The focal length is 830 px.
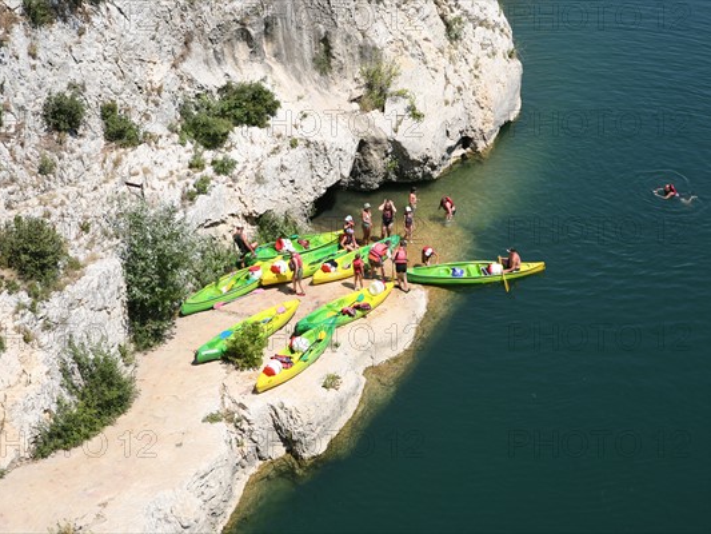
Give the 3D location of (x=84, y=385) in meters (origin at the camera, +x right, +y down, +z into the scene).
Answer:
(-8.95, 3.90, 27.69)

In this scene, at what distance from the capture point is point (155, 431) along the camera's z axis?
88.4ft

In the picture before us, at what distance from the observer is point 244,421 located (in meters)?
27.5

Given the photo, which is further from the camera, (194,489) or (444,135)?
(444,135)

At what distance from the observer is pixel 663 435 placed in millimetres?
27689

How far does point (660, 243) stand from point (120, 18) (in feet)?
80.3

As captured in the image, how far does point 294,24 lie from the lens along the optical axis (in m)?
37.1

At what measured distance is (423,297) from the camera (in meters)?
34.3

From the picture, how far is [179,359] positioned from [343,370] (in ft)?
19.5

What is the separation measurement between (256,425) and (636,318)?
1557 cm

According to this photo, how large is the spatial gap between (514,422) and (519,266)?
28.4 ft

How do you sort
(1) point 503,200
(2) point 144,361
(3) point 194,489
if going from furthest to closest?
(1) point 503,200 → (2) point 144,361 → (3) point 194,489

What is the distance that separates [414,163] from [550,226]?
7.19 metres

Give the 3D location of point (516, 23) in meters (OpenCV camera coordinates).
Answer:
(10.66, -16.07, 54.70)

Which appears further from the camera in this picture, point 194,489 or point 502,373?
point 502,373

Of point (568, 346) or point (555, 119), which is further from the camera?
point (555, 119)

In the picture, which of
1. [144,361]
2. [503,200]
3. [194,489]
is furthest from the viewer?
[503,200]

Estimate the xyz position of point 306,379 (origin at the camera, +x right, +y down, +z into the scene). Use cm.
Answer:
(-171, 391, 2890)

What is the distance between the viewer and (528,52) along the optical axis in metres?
51.4

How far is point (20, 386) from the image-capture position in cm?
2593

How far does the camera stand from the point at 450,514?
84.5 ft

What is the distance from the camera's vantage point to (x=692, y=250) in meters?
35.8

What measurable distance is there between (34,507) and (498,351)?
16933 millimetres
